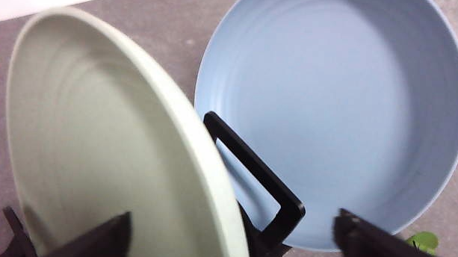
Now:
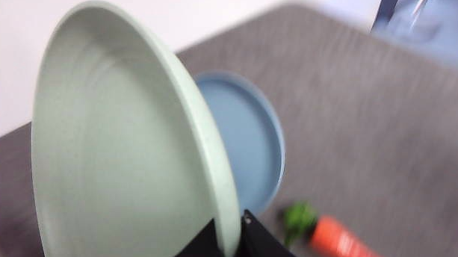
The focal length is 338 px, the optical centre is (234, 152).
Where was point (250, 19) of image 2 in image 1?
out of view
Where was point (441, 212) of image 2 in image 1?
out of view
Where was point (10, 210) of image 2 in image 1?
out of view
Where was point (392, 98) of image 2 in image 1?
out of view
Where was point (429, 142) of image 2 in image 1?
out of view
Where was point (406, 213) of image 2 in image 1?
out of view
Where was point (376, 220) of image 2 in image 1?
out of view
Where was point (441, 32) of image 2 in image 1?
out of view
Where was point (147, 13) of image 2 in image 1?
out of view
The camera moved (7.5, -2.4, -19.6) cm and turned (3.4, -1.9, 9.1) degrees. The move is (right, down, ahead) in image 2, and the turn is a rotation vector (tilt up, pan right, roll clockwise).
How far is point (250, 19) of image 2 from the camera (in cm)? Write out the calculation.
Same point in image 1: out of view, so can't triangulate
Estimated depth: about 88.9 cm
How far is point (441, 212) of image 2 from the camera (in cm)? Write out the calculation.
Same point in image 1: out of view, so can't triangulate
Estimated depth: about 51.1 cm
